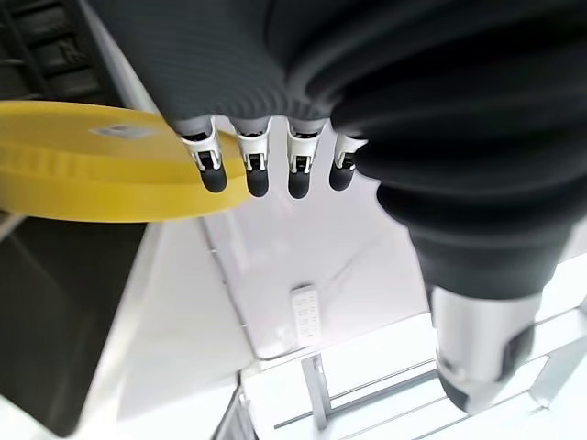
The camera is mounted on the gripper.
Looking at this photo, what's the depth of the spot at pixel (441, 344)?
I'd say 7.9 centimeters.
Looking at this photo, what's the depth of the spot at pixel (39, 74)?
I'd say 28.5 centimeters.
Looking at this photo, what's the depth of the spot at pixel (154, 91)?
I'd say 7.6 centimeters.
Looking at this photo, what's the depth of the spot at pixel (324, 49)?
I'd say 5.4 centimeters.
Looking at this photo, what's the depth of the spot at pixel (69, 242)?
I'd say 17.2 centimeters.
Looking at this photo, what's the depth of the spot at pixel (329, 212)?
I'd say 70.2 centimeters.
